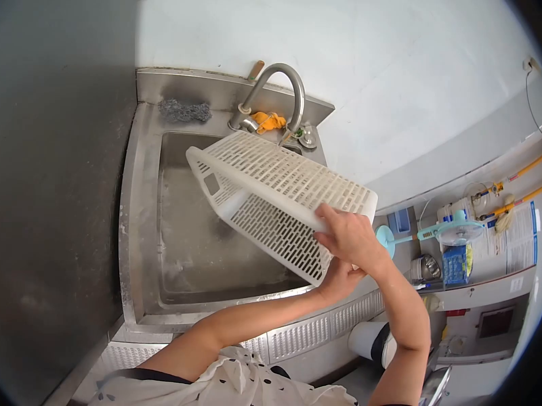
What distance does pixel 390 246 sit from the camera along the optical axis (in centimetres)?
226.0

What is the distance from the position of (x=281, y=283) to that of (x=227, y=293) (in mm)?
232

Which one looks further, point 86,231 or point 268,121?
point 268,121

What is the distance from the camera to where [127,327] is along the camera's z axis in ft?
1.158

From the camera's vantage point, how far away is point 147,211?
18.56 inches

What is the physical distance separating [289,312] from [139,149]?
567mm

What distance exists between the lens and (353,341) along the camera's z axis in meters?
1.648

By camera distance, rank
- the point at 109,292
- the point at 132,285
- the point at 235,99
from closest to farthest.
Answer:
the point at 109,292, the point at 132,285, the point at 235,99

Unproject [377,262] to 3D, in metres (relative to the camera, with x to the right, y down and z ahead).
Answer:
(0.154, 0.086, 0.262)

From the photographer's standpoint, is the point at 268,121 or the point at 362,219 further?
the point at 268,121

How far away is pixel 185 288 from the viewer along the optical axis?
0.650 meters

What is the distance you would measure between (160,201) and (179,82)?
450 mm

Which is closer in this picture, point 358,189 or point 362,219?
point 362,219

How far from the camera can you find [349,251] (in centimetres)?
28.1

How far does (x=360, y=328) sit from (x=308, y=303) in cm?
192.5

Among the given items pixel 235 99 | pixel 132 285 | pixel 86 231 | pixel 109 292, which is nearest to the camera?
pixel 86 231

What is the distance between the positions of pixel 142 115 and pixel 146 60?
0.181 metres

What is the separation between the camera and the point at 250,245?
2.710 ft

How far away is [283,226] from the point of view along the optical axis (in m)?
0.739

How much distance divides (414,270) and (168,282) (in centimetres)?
320.8

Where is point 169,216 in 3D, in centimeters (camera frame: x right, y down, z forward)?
(-37.7, 5.5, 71.6)

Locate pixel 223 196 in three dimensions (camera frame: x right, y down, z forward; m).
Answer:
(-0.169, -0.021, 0.728)

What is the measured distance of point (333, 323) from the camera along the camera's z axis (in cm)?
160.8
